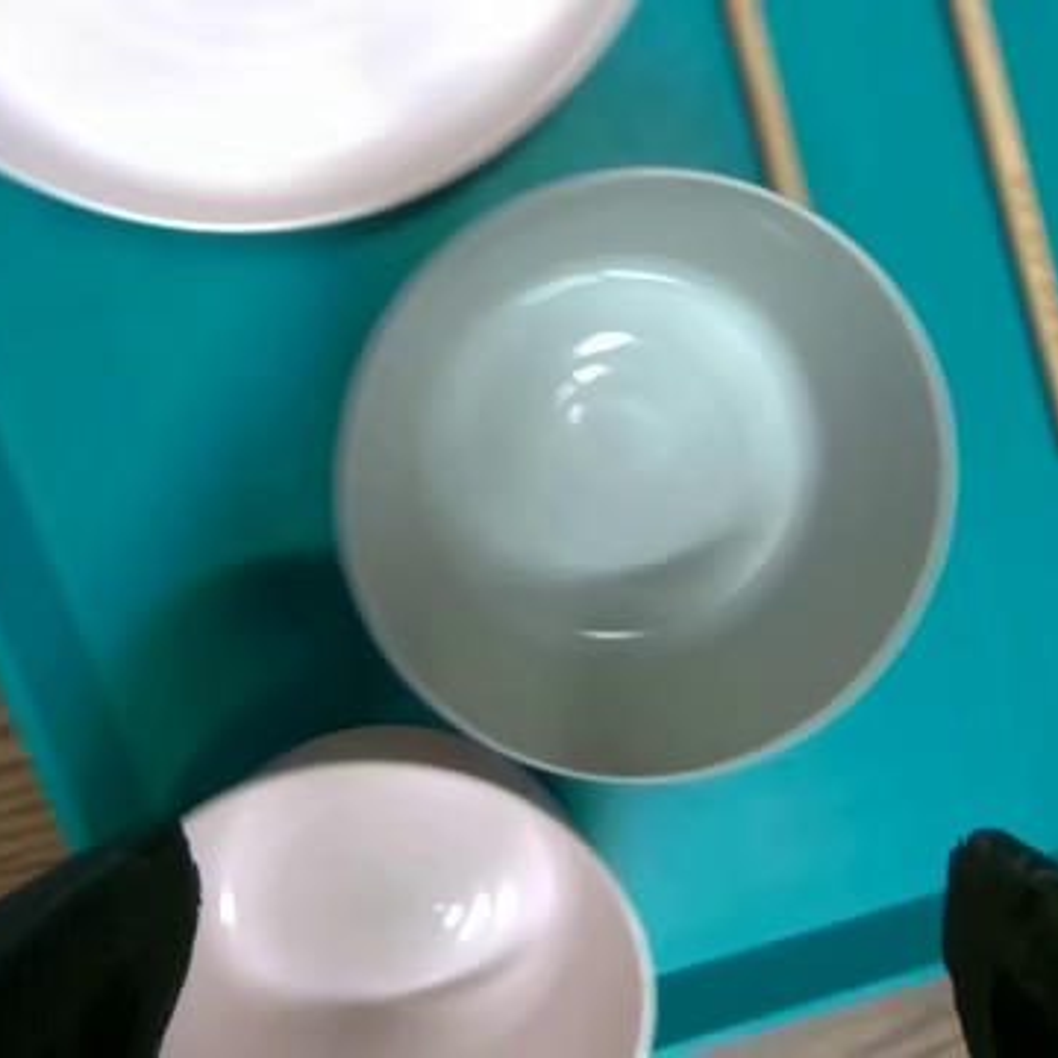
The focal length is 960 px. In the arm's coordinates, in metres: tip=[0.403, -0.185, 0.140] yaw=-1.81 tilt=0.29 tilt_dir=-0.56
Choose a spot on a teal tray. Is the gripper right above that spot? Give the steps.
Teal tray: at (107, 357)
Spot straight below the gripper: (520, 568)
Error right in the image ~ -0.095 m
Error up in the image ~ 0.050 m
Image right, in the arm's axes = (cos(yaw), sin(yaw)) = (cos(-1.81), sin(-1.81)) = (-0.237, -0.972)
Image up, in the arm's axes = (-sin(yaw), cos(yaw)) = (0.972, -0.237)
Move = error right * image right + error up * image up = -0.095 * (-0.237, -0.972) + 0.050 * (0.972, -0.237) = (0.071, 0.080) m
New position = tip + move = (0.403, -0.185) + (0.071, 0.080) = (0.474, -0.105) m
Length of the move = sqrt(0.071**2 + 0.080**2) = 0.107 m
Lined up (within 0.02 m)? 0.107 >= 0.02, so no
